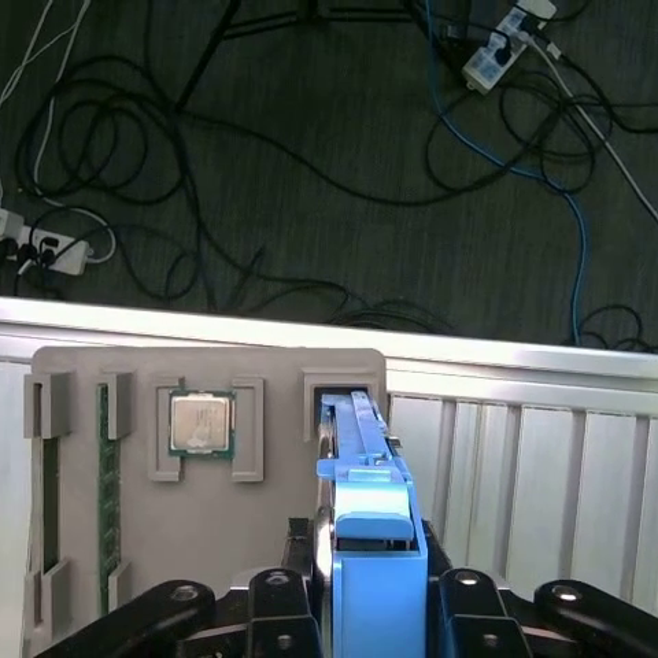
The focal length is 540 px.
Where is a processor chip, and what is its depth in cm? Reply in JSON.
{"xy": [202, 431], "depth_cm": 30.2}
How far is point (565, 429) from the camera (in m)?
0.322
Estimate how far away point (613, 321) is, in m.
1.119
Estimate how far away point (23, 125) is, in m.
1.136
